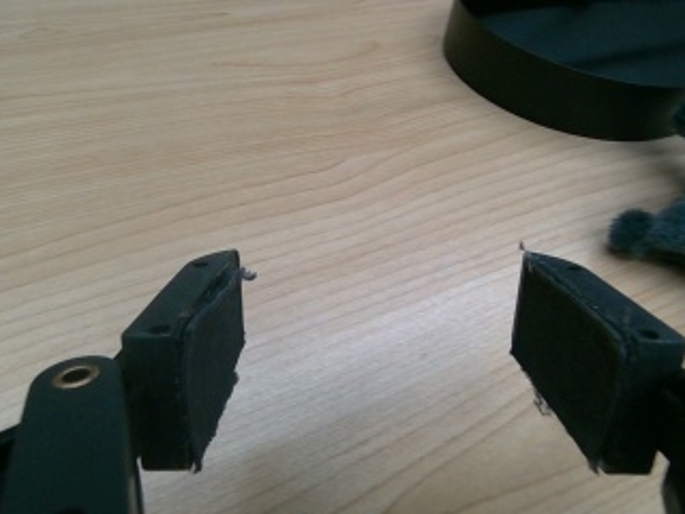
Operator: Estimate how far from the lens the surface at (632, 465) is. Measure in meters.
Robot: 0.071
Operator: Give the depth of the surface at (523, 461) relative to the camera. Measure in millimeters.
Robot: 128
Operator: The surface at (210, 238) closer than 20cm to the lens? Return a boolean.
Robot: true
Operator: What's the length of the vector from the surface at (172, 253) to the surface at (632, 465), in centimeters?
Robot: 14.1
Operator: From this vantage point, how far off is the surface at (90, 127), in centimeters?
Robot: 20.0
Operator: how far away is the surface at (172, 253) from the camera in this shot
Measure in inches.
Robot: 6.3
